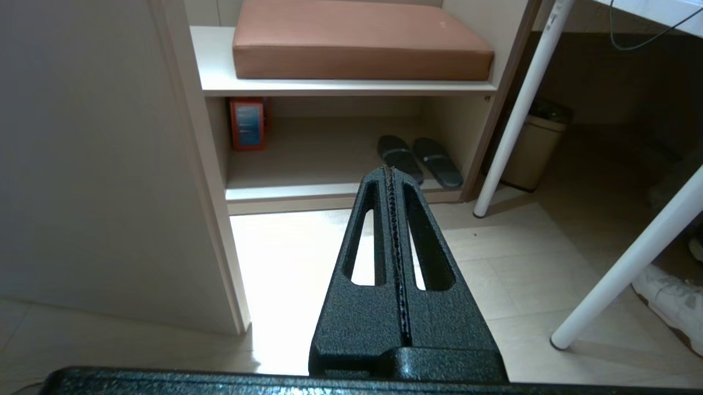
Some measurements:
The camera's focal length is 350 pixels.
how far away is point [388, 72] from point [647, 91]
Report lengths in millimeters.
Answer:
~1464 mm.
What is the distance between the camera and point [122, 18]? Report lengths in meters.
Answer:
~0.365 m.
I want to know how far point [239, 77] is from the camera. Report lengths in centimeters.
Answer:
~89.6 cm.
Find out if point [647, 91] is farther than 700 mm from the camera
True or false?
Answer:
True.
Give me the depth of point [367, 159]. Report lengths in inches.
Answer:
~50.3 in.
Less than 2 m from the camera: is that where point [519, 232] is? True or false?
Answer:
True.
